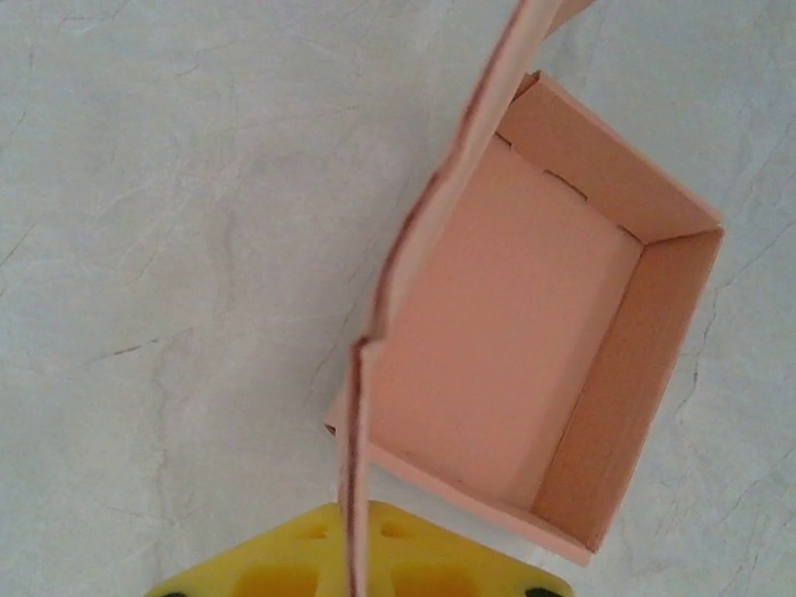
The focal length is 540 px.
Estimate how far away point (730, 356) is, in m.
0.26
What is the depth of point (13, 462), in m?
0.20
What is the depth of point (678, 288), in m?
0.23
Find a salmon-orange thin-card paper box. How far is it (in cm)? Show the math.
Pixel: (544, 293)
Edge pixels: (412, 251), (672, 368)
Apparent size = sqrt((672 - 412)^2 + (368 - 251)^2) = 285 px
True size ≈ 11.5 cm
Depth = focal length * true size / apparent size = 540 * 11.5 / 285 = 21.8 cm
